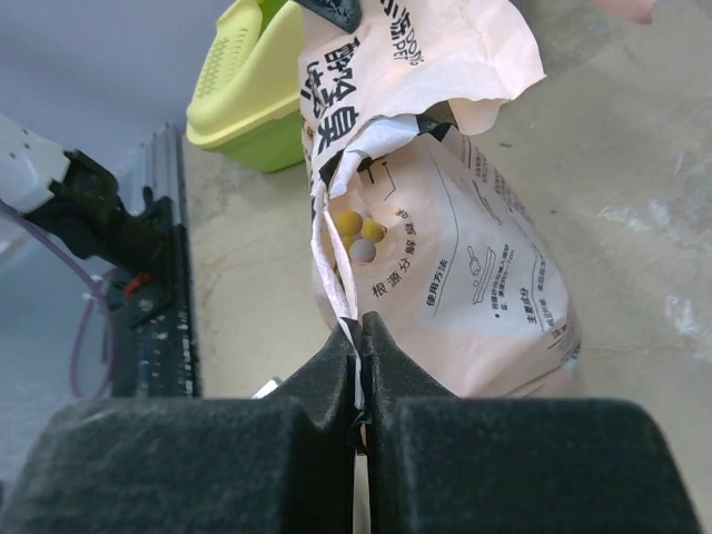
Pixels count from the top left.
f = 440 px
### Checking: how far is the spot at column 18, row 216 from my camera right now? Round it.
The camera is 42 cm from the spot at column 18, row 216.

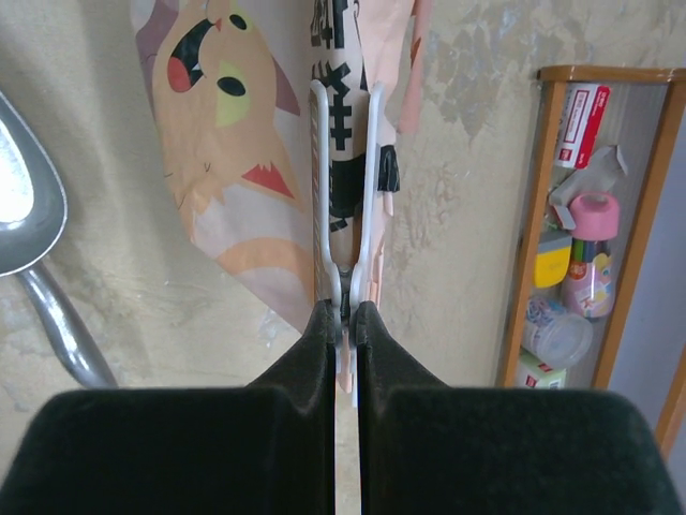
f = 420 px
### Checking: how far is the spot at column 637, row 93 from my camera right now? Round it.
The camera is 41 cm from the spot at column 637, row 93.

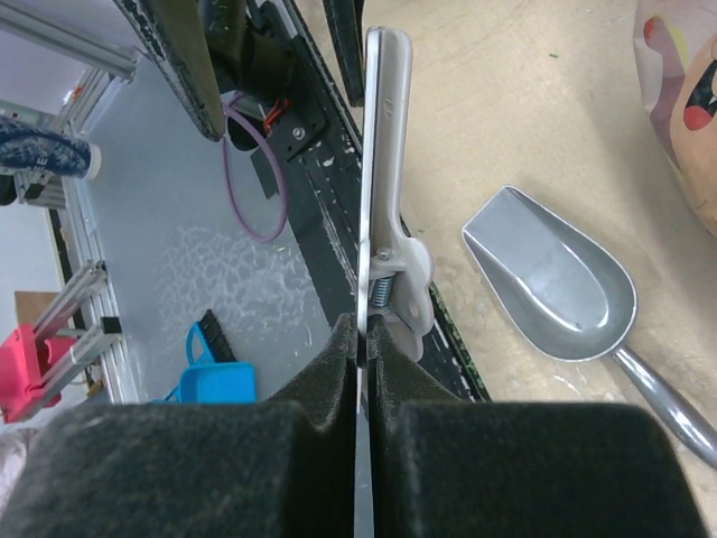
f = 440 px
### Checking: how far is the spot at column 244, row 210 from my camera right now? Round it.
The camera is 54 cm from the spot at column 244, row 210.

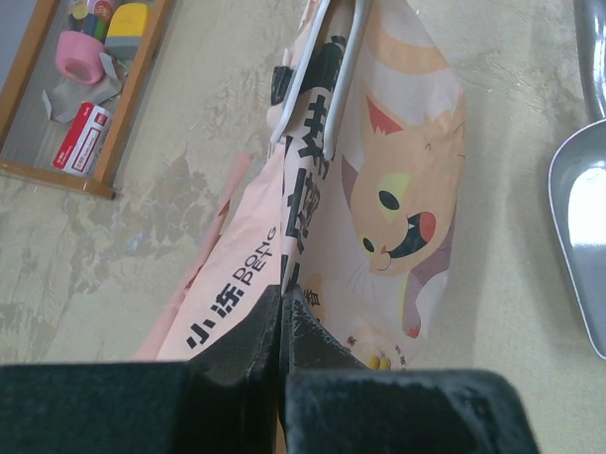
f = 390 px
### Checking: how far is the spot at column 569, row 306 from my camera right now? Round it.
The camera is 25 cm from the spot at column 569, row 306.

